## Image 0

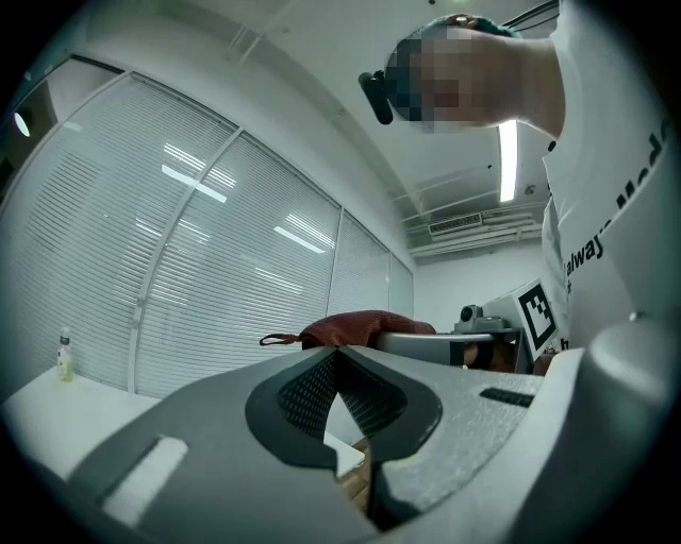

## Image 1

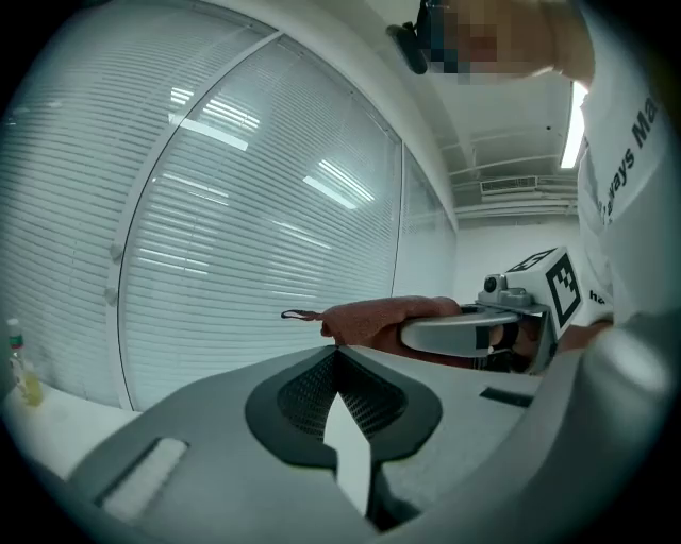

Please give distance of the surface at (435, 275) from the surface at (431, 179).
~3.4 ft
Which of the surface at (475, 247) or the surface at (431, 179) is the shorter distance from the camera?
the surface at (431, 179)
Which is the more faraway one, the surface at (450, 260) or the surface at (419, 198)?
the surface at (450, 260)
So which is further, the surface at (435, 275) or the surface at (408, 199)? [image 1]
the surface at (435, 275)
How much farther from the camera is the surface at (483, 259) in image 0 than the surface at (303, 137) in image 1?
7.0 ft
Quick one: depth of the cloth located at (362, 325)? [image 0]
~0.5 ft
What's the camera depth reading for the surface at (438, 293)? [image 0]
~9.2 ft
